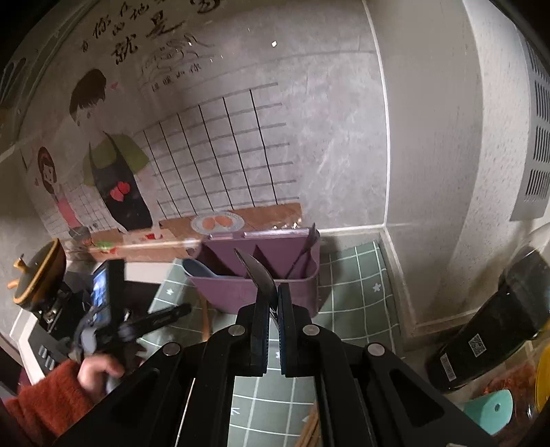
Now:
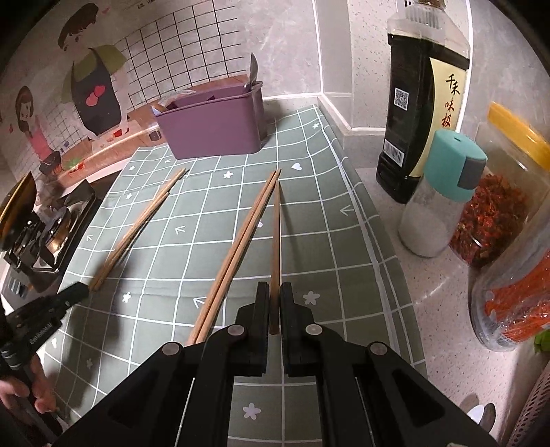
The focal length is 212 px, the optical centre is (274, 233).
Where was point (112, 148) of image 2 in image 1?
[145, 249]
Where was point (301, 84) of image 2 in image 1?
[363, 215]
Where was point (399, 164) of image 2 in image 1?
[449, 379]
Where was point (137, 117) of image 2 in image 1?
[170, 226]
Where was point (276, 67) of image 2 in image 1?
[335, 196]
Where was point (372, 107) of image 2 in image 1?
[445, 307]
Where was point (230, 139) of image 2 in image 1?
hidden
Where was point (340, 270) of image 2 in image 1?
out of view
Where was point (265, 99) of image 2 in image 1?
[320, 232]
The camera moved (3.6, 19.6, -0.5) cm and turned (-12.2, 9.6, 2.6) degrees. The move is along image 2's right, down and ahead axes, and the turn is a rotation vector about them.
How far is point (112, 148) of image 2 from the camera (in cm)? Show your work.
Same point in image 1: (145, 249)
Lens distortion: too large to triangulate
Depth by eye ~ 42.1 cm
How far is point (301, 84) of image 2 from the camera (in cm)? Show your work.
Same point in image 1: (363, 215)
Lens distortion: too large to triangulate
Depth by eye ~ 35.4 cm
